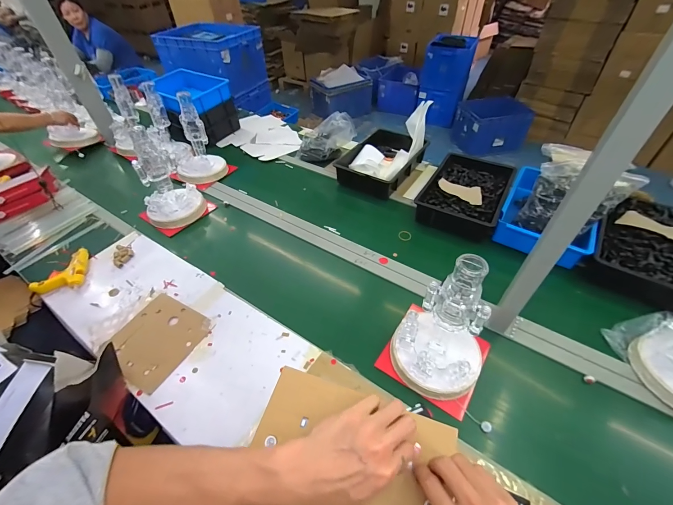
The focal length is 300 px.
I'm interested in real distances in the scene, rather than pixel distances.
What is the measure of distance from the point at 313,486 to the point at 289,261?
104.9cm

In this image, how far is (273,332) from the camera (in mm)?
828

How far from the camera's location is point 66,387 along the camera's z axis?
595mm

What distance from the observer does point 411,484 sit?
1.049ft

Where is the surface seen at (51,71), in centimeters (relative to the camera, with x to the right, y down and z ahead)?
(-145.9, -92.7, 155.1)

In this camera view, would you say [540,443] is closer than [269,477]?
No

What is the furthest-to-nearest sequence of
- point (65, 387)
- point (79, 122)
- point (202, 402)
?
point (79, 122), point (202, 402), point (65, 387)

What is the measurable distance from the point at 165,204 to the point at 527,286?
118.4 cm

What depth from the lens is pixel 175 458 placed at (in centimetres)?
29.0

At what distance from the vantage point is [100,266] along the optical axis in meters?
1.033

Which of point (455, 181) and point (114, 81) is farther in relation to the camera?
point (114, 81)

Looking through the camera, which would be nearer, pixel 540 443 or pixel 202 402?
pixel 202 402

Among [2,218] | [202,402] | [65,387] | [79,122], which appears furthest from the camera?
[79,122]

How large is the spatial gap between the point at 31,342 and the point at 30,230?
0.470 meters

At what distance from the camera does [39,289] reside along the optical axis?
3.102 ft

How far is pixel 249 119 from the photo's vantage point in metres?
1.857

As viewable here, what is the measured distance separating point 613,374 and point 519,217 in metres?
0.503

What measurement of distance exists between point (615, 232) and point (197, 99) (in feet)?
5.828

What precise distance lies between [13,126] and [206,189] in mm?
1029

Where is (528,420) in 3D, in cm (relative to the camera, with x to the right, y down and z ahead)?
(90.6, 79.3, 143.5)

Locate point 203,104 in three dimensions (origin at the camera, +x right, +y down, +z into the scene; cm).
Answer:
(-65.9, -73.6, 150.8)

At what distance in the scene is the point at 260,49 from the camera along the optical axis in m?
2.341

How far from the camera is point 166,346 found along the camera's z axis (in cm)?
81.5
